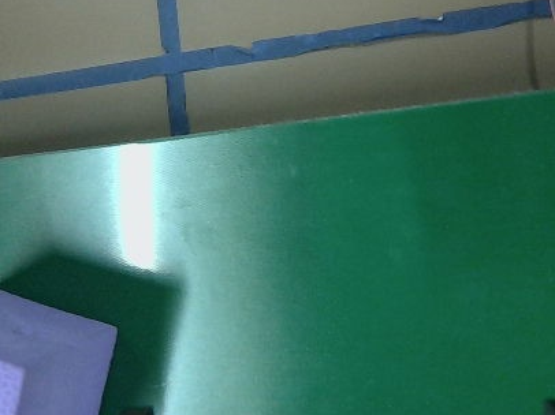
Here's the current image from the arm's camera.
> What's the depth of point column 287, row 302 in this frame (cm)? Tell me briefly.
23.2 cm.
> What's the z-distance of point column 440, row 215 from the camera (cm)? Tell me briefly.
Estimated at 21.2 cm.
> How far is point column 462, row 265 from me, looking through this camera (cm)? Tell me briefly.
About 21.5 cm.
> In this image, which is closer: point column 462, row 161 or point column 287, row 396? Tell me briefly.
Point column 462, row 161 is in front.
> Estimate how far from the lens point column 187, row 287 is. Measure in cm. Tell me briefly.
Its depth is about 23.9 cm.
